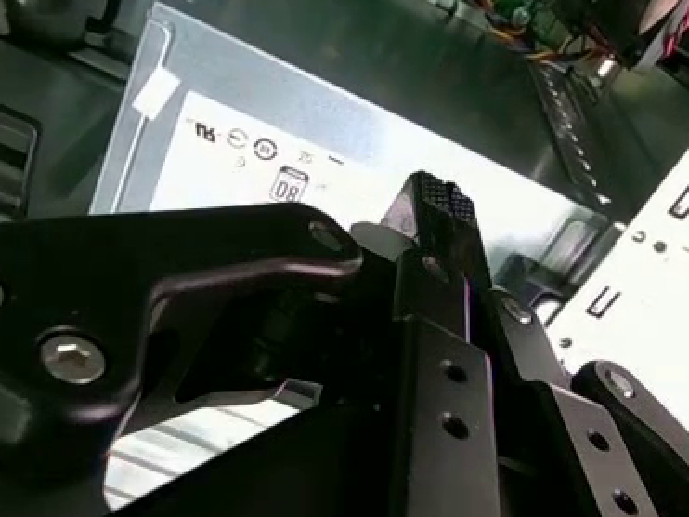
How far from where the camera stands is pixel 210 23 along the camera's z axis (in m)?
0.20

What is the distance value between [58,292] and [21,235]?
0.034ft

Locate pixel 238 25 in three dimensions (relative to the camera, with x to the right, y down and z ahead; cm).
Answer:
(-2.9, -6.4, 20.3)

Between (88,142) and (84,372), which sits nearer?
(84,372)

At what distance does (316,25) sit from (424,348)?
162 millimetres

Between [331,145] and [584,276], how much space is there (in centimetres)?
8.1

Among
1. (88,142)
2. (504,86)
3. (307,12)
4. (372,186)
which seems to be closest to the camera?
(372,186)

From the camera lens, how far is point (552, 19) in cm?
31.8

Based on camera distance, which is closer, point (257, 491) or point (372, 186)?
point (257, 491)

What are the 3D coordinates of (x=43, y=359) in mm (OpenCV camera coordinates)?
(-29, 10, 72)

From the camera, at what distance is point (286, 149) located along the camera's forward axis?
210mm

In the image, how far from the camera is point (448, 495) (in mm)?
72

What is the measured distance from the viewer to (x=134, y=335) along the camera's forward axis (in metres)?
0.08

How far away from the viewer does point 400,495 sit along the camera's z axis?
0.07 m

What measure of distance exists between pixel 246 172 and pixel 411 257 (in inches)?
3.94

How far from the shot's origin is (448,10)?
12.68 inches

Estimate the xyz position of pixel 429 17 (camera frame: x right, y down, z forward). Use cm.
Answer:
(3.6, -9.9, 30.4)

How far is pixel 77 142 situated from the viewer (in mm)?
306

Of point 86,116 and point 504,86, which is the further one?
point 86,116

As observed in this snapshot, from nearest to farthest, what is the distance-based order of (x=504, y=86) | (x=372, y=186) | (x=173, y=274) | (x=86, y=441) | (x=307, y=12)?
(x=86, y=441) → (x=173, y=274) → (x=372, y=186) → (x=307, y=12) → (x=504, y=86)

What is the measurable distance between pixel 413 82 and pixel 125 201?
95 millimetres

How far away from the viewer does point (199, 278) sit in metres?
0.09

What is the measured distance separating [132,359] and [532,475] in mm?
51
